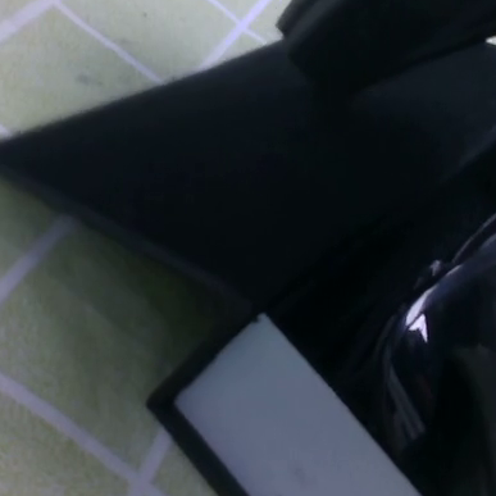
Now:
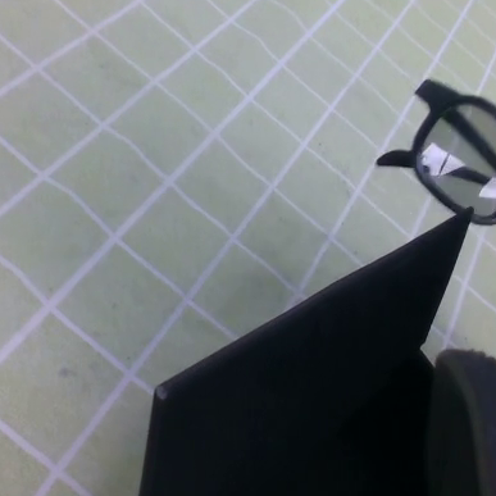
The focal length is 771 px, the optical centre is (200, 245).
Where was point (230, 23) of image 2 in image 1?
out of view
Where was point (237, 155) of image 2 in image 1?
out of view
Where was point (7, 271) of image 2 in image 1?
out of view
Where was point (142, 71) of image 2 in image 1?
out of view
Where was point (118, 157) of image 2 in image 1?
out of view
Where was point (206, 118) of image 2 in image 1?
out of view
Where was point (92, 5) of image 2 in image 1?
out of view
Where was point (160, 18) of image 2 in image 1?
out of view
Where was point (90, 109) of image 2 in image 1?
out of view
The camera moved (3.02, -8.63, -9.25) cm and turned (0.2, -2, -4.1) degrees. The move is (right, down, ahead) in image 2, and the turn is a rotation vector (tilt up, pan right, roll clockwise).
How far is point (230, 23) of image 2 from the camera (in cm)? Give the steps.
Same point in image 1: out of view, so can't triangulate
Estimated depth ≈ 45.0 cm
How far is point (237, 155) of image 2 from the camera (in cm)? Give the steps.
Same point in image 1: out of view, so can't triangulate
Estimated depth ≈ 38.8 cm
